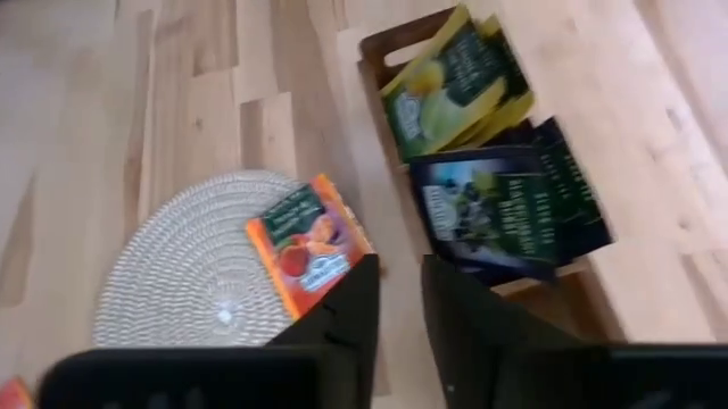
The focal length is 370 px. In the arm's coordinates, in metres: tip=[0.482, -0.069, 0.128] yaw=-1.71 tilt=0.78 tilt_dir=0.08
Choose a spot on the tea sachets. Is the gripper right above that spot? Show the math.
Tea sachets: at (501, 210)
Going straight down, the gripper lands at: (430, 314)
Offset right in the picture ≈ 0.041 m
Offset up in the picture ≈ 0.042 m
Picture right, in the arm's axes = (cos(yaw), sin(yaw)) = (cos(-1.71), sin(-1.71)) = (-0.139, -0.990)
Picture up, in the arm's axes = (-sin(yaw), cos(yaw)) = (0.990, -0.139)
Move = offset right × picture right + offset up × picture up = 0.041 × (-0.139, -0.990) + 0.042 × (0.990, -0.139) = (0.036, -0.046) m
New position = tip + move = (0.482, -0.069) + (0.036, -0.046) = (0.518, -0.115) m
Length of the move = √(0.036² + (-0.046)²) = 0.058 m
Lined up (within 0.02 m)? 0.058 ≥ 0.02, so no
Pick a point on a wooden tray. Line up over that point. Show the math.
Wooden tray: at (387, 51)
Going straight down, the gripper lands at: (430, 314)
Offset right in the picture ≈ -0.014 m
Offset up in the picture ≈ 0.159 m
Picture right, in the arm's axes = (cos(yaw), sin(yaw)) = (cos(-1.71), sin(-1.71)) = (-0.139, -0.990)
Picture up, in the arm's axes = (-sin(yaw), cos(yaw)) = (0.990, -0.139)
Move = offset right × picture right + offset up × picture up = -0.014 × (-0.139, -0.990) + 0.159 × (0.990, -0.139) = (0.159, -0.008) m
New position = tip + move = (0.482, -0.069) + (0.159, -0.008) = (0.641, -0.077) m
Length of the move = √(0.159² + (-0.008)²) = 0.159 m
Lined up to begin with (within 0.02 m)? 0.159 ≥ 0.02, so no
